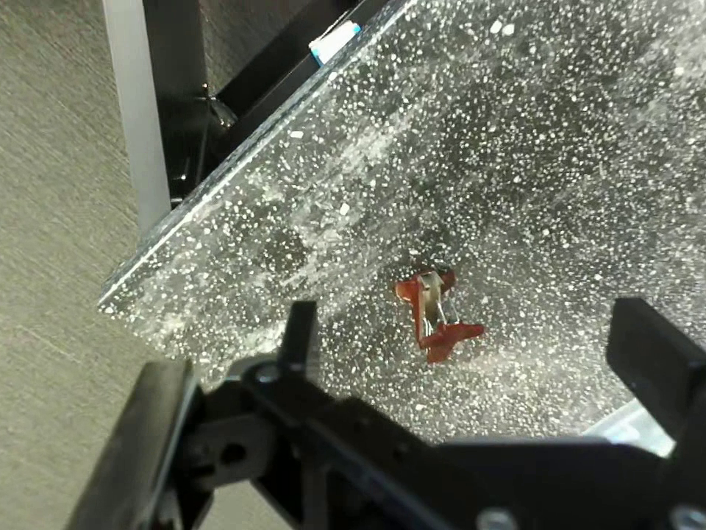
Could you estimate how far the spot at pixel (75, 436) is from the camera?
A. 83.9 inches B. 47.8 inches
B
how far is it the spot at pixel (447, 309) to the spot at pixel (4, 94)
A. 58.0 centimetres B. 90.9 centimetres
B
